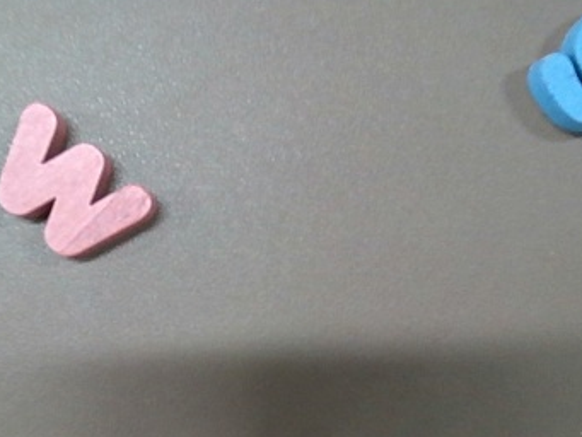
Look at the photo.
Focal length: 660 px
Prompt: Please determine how far apart the spot at [87, 233] and the spot at [93, 350] are. Answer in centimeters. Leave out the unit.
Response: 2.8

Prompt: Checking: how far is the spot at [323, 345] from my camera right now? Answer in centimeters. Leave out the unit.
Response: 15.5

Prompt: Need depth of the spot at [96, 226] from the camera. Answer in centimeters. Leave out the unit.
Response: 14.3

Prompt: If you measured straight from the spot at [156, 419] to the spot at [323, 345] with a ruler, what would you get? Answer in centimeters. Leave out the unit.
Response: 4.3

Prompt: Depth reading at the spot at [104, 72]? Answer in centimeters. Leave out the unit.
Response: 15.3

Prompt: Kindly provide the distance between the spot at [104, 72] and the spot at [96, 226]. Answer in centimeters. Leave out the unit.
Response: 3.6

Prompt: What's the camera depth reading for the spot at [93, 350]? Answer in centimeters. Leave out the unit.
Response: 14.9

